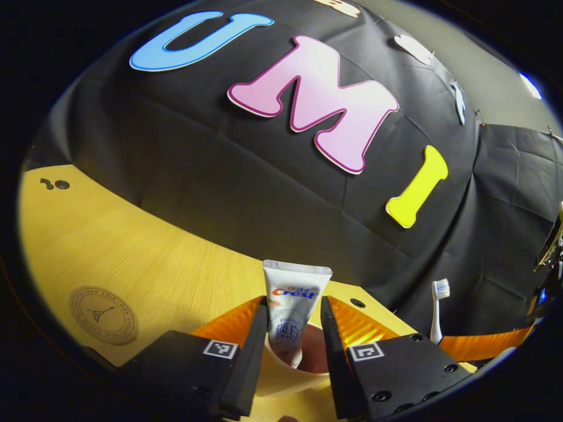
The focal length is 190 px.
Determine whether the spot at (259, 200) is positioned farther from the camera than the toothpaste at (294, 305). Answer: yes
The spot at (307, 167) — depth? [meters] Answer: 0.404m, roughly.
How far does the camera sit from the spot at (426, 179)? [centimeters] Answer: The camera is 47.4cm from the spot at (426, 179).
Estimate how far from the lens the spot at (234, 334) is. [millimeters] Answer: Approximately 81mm.
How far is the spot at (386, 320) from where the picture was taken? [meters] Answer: 0.380m, roughly.
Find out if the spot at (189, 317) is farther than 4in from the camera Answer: yes
